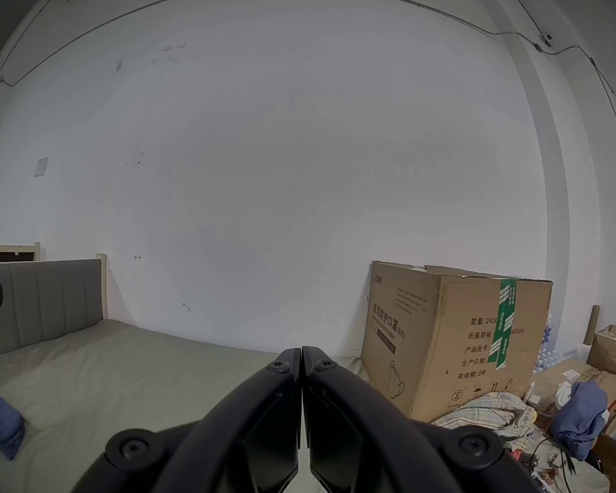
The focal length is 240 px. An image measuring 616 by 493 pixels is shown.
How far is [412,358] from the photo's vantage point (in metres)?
0.603

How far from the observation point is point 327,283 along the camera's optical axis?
1140mm

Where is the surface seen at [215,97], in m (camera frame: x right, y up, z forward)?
(-0.524, 0.849, 1.125)

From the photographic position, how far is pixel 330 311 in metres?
1.140

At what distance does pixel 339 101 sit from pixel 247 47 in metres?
0.725

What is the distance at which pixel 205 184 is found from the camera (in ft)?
3.688

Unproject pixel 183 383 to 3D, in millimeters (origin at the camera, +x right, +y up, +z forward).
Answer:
(-445, -491, 688)

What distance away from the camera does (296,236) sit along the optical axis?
113.6 centimetres

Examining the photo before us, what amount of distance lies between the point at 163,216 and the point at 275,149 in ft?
2.273

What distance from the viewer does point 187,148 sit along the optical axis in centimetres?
112.1

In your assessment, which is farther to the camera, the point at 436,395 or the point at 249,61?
the point at 249,61

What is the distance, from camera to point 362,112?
1139 millimetres

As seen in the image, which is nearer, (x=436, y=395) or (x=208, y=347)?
(x=436, y=395)

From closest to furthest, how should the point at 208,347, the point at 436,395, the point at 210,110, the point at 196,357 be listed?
the point at 436,395
the point at 196,357
the point at 208,347
the point at 210,110

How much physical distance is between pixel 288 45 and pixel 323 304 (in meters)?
1.542

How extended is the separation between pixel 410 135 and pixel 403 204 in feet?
1.304

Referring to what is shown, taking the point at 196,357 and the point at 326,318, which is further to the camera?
the point at 326,318

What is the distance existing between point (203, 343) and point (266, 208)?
75.8cm

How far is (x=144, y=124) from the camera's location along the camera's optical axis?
1111 millimetres

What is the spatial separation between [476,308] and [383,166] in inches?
33.38

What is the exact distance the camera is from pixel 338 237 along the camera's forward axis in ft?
3.743

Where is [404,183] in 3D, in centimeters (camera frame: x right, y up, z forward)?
(50.1, 32.7, 114.3)

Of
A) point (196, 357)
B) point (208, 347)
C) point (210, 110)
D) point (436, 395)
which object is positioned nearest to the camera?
point (436, 395)
